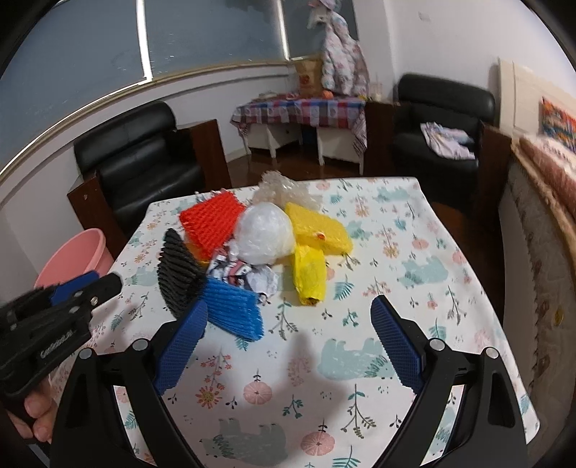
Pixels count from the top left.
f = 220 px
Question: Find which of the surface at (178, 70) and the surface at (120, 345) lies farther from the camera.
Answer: the surface at (178, 70)

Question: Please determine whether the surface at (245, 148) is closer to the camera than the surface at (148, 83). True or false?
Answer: false

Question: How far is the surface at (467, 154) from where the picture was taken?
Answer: 83 cm

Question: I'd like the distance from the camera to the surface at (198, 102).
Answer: 157 cm

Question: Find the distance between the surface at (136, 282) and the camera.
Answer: 25 cm

